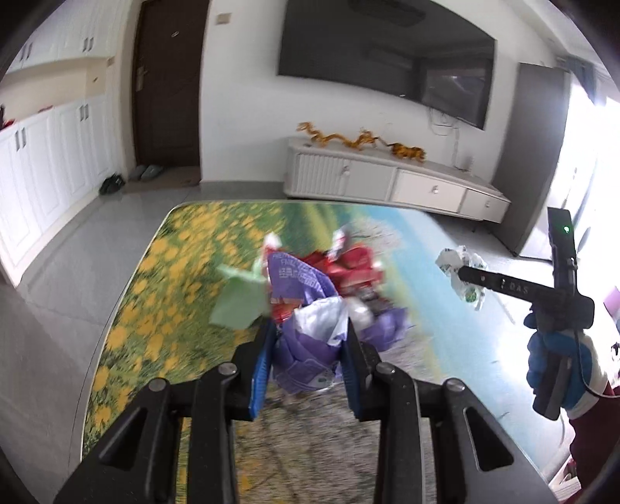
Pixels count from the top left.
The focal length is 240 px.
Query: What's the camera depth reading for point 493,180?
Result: 64.3 inches.
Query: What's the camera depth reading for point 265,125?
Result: 51.7 inches.
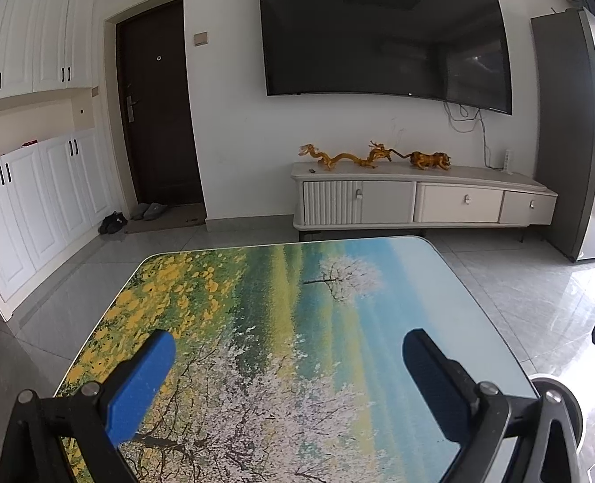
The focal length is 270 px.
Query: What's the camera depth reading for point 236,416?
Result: 8.6 inches.
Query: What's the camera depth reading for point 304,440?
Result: 7.7 inches.
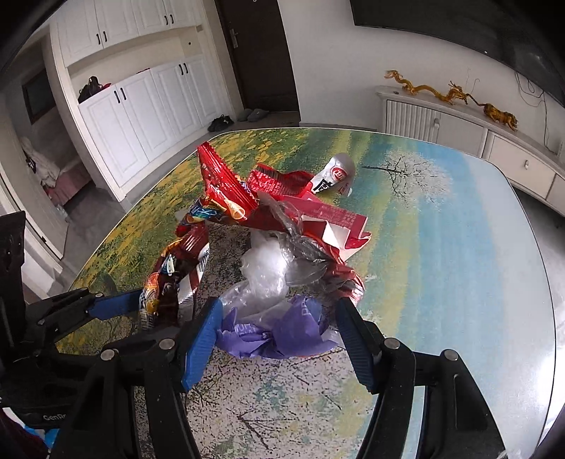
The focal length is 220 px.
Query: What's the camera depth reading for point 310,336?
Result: 3.7 inches.
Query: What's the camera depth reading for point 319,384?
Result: 4.3 inches.
